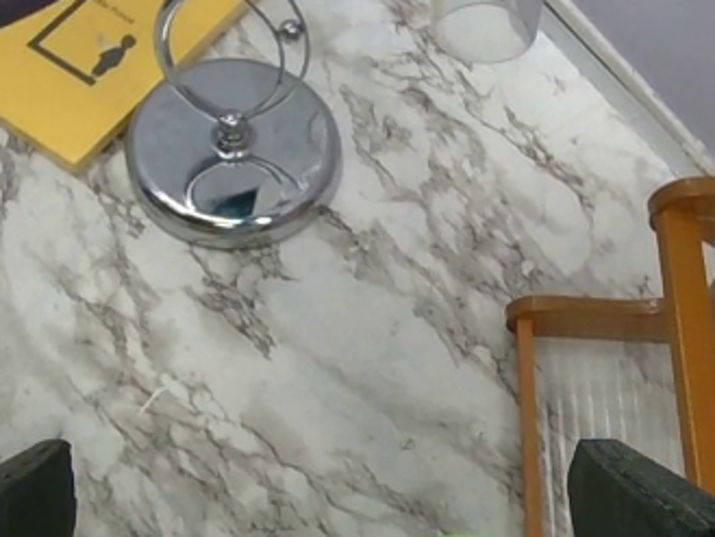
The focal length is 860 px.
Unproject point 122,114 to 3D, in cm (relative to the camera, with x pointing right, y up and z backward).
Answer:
(-16.1, 10.5, -60.1)

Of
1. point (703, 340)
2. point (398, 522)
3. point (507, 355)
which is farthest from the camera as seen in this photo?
point (507, 355)

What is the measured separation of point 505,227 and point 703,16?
20.2cm

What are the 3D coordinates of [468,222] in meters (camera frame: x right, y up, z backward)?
(0.077, 0.031, -0.600)

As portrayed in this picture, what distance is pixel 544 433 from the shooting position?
529 mm

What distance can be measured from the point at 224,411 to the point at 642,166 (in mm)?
352

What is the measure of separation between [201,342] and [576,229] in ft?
0.89

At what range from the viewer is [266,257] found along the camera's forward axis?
574 mm

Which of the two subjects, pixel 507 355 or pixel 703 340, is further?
pixel 507 355

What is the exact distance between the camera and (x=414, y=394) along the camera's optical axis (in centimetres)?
53.7

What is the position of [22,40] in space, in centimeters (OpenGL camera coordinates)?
(-23.8, 16.1, -62.3)

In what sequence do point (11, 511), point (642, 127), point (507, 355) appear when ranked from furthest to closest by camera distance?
point (642, 127), point (507, 355), point (11, 511)

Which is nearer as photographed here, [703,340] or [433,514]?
[703,340]

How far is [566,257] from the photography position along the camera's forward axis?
0.59 meters

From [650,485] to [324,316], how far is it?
0.45 m

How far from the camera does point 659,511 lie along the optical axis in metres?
0.10

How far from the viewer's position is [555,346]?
0.56m

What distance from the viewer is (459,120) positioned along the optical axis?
640mm

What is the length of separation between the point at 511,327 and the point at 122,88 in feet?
1.03

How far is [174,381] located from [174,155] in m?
0.16

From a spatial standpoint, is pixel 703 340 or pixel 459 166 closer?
pixel 703 340

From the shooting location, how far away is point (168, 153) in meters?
0.58

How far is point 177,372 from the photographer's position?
531mm
